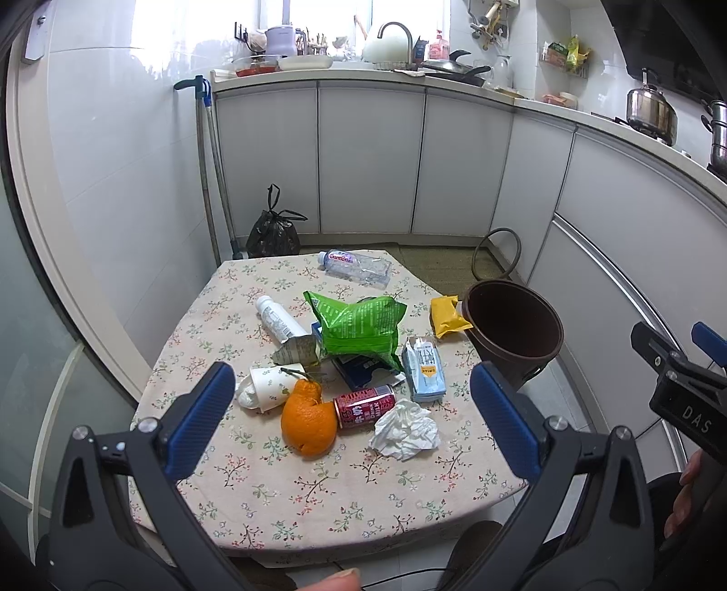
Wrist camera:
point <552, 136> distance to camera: 26.4 inches.
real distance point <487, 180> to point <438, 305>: 32.5 inches.
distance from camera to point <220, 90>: 29.8 inches.
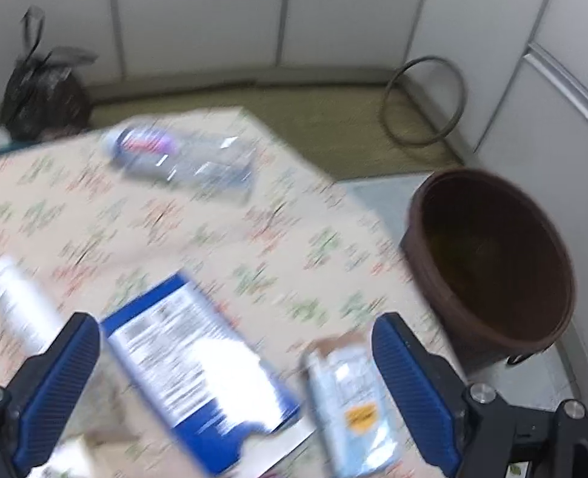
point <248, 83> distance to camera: 36.8 inches.
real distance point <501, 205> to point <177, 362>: 18.3 inches.
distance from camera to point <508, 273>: 20.1 inches.
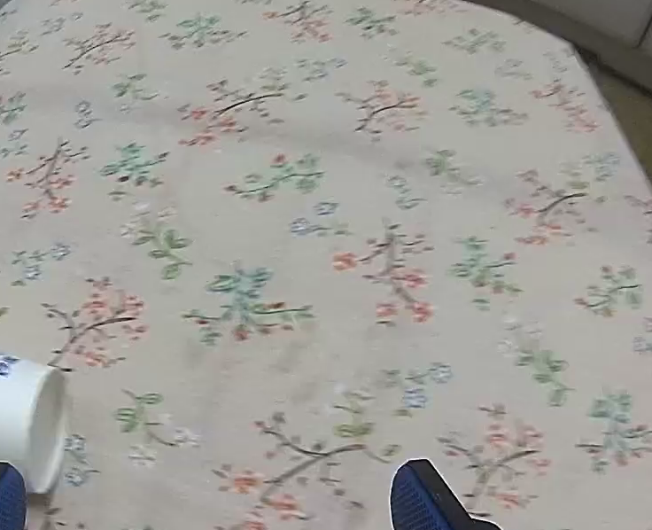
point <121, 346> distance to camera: 9.3 inches.
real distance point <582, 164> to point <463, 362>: 6.9 inches.
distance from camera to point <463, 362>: 9.9 inches.
